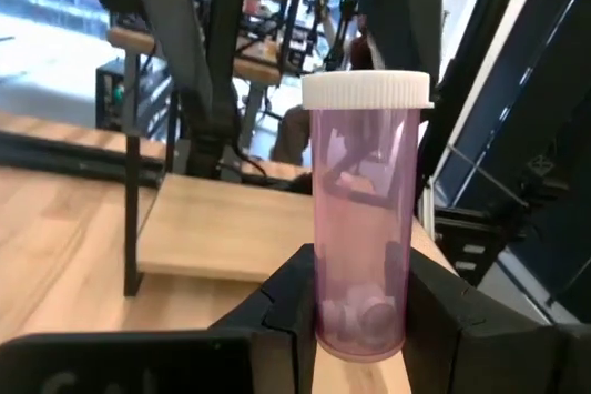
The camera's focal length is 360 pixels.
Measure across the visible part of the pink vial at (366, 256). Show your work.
Real size ≈ 6.3 cm
Edges: (366, 71), (366, 361)
Apparent size = 361 - 71 = 290 px
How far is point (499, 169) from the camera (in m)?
2.66
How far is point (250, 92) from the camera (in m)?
1.81
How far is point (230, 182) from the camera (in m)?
0.58
